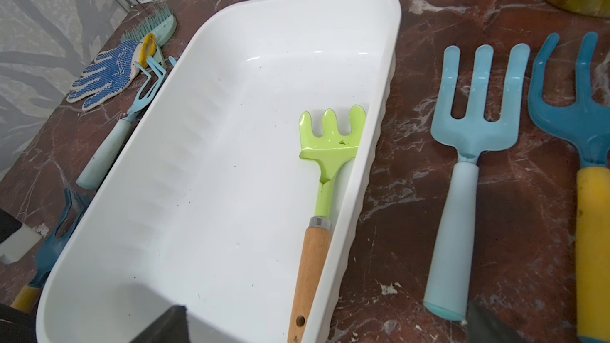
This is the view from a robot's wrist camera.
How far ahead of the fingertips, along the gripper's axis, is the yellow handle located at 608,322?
0.035 metres.

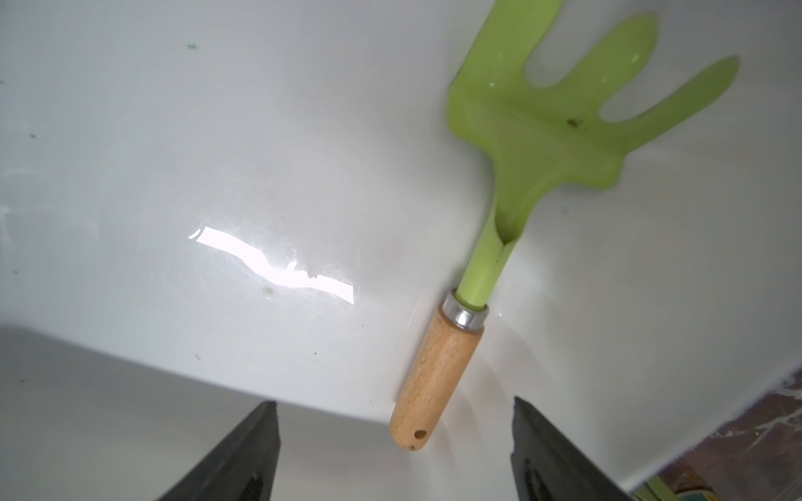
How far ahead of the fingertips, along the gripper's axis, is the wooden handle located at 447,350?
0.031 metres.

